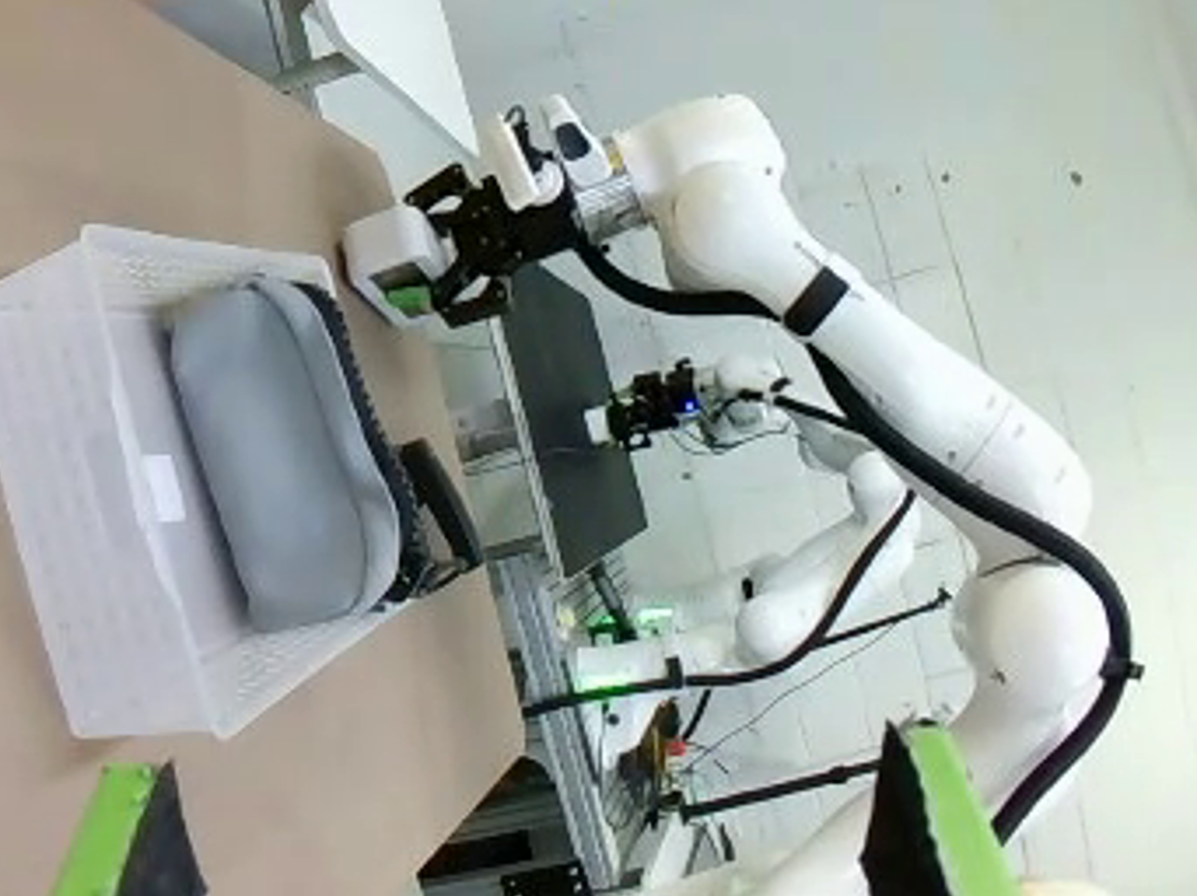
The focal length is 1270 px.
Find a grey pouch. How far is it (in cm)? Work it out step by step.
Position in the image: (274, 446)
Endpoints: (263, 281), (371, 606)
Size in pixels = sqrt((371 - 263)^2 + (606 - 281)^2) = 342 px
Actual size: about 18.3 cm
Depth = focal length * actual size / size in pixels = 1270 * 18.3 / 342 = 68.0 cm
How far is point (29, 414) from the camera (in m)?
0.508
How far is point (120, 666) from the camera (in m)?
0.504
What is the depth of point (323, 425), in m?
0.670
